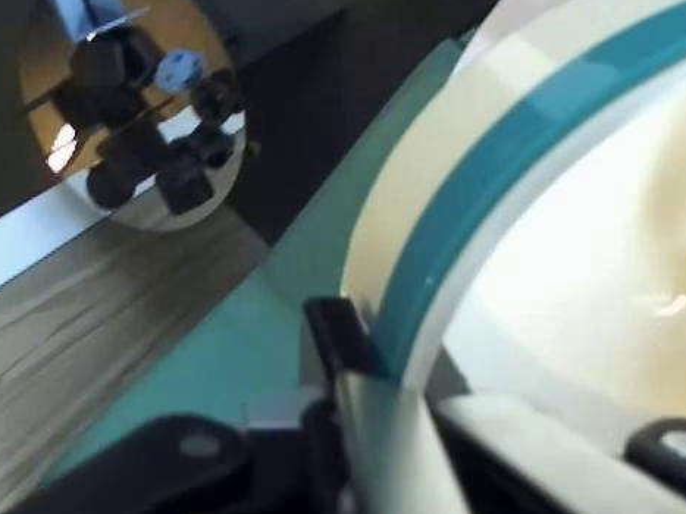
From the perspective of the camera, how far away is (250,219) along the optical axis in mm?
2138

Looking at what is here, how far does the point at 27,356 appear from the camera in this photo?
5.520 ft

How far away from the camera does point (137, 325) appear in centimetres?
185.5

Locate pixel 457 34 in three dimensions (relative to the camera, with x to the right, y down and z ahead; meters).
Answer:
(0.177, -0.356, 1.757)

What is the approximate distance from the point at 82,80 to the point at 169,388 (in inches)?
20.18

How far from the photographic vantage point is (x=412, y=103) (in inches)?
53.93

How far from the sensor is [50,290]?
1794mm

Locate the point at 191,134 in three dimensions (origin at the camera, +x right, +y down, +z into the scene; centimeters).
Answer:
(-23.8, -19.3, 167.0)

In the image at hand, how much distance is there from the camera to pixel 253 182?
6.869 feet

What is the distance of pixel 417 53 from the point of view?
180.7 centimetres

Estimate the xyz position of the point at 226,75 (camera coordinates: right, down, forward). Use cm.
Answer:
(-17.3, -26.9, 158.1)

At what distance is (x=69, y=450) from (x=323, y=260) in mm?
452

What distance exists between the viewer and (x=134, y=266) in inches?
76.29

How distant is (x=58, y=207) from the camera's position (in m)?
1.909
